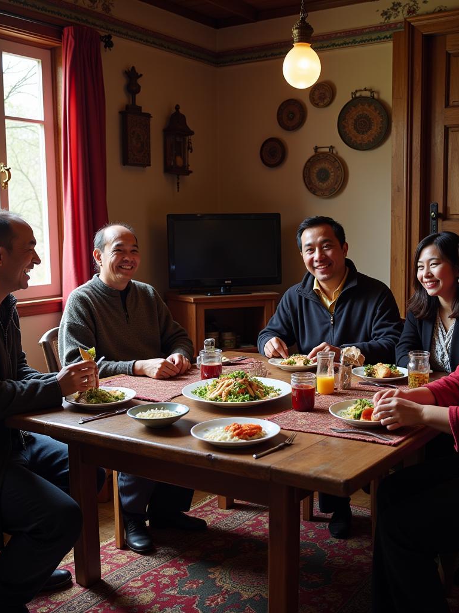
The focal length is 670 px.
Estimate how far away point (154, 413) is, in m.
1.85
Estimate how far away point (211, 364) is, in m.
2.35
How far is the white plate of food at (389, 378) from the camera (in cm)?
234.4
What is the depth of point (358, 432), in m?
1.73
